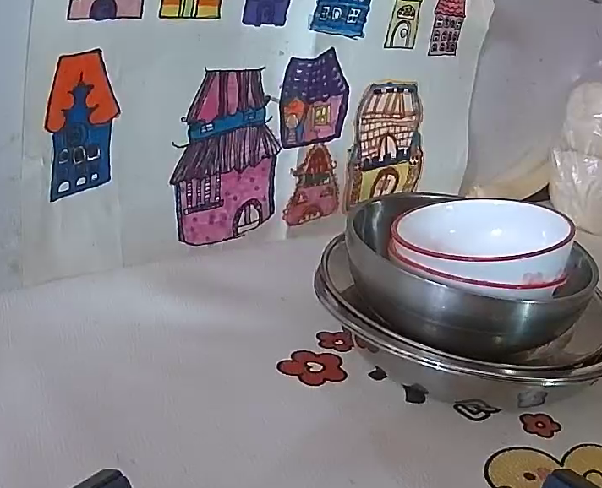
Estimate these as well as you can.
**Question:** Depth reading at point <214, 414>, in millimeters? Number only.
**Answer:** 251

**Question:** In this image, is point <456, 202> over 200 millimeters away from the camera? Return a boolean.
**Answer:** true

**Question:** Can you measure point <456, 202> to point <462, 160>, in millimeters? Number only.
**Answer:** 227

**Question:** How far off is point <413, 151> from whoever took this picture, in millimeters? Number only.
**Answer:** 509

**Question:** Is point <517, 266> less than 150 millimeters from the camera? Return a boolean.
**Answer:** false

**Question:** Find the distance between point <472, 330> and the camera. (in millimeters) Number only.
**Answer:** 258

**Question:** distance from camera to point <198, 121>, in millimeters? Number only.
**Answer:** 380

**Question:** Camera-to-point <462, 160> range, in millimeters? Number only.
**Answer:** 549

